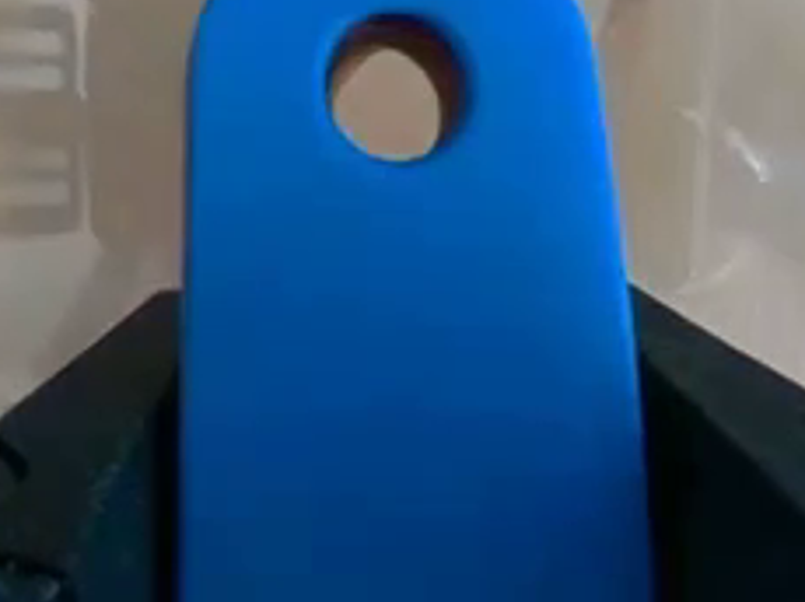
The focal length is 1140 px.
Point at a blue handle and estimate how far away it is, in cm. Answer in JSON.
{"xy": [414, 554], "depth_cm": 7.3}
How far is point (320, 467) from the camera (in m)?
0.074
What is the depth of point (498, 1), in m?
0.086
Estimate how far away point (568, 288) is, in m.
0.079
